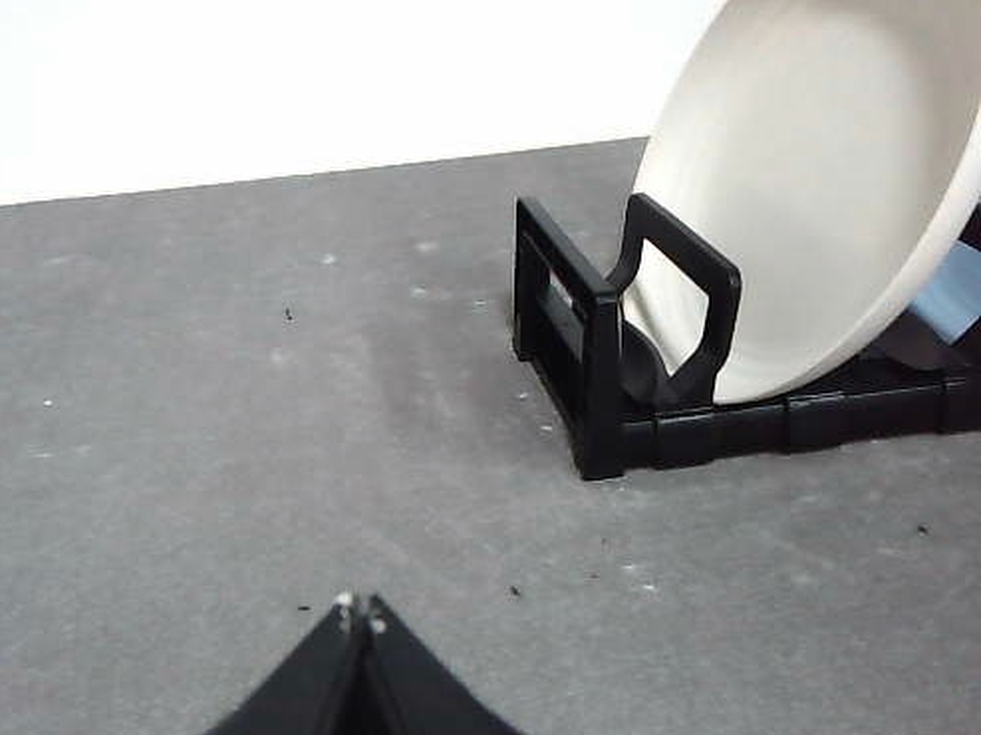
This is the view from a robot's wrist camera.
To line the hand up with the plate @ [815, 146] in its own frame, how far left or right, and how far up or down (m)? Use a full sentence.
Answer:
To center the plate @ [815, 146] on the tool axis, the gripper moves 0.184 m right and 0.057 m up.
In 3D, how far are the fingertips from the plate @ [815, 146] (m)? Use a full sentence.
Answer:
From the end effector fingertips to the plate @ [815, 146] it is 0.334 m.
